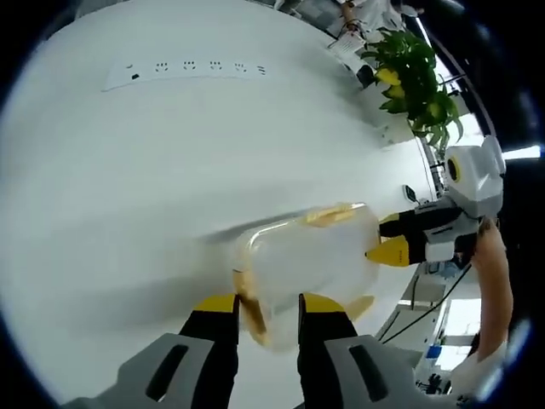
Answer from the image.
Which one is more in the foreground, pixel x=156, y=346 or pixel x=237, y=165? Pixel x=156, y=346
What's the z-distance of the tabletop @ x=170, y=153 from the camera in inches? 6.4 in
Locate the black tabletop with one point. No black tabletop visible
